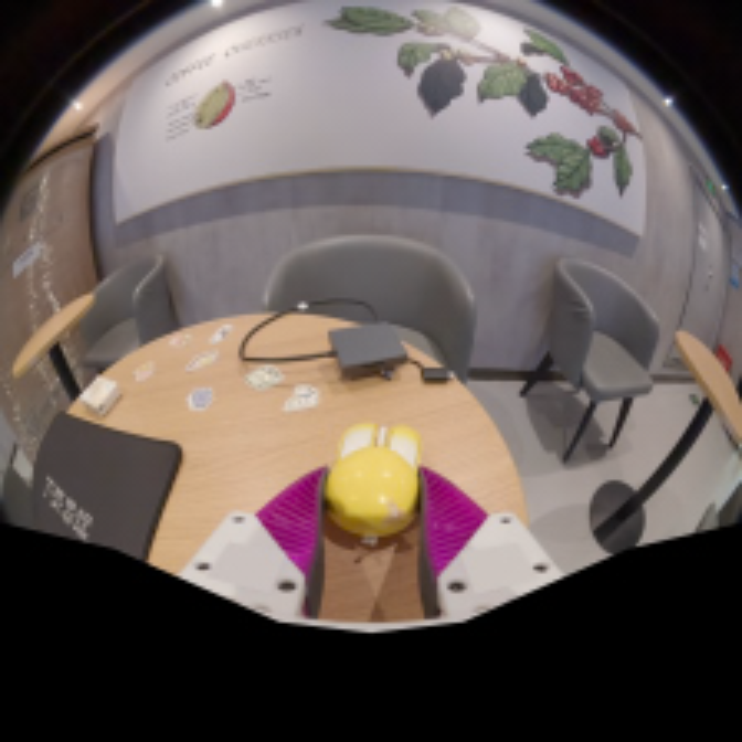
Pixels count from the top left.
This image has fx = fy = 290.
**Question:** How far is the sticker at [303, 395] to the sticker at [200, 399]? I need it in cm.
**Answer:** 11.5 centimeters

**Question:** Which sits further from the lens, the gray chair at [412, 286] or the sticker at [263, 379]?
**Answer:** The gray chair is the farther one.

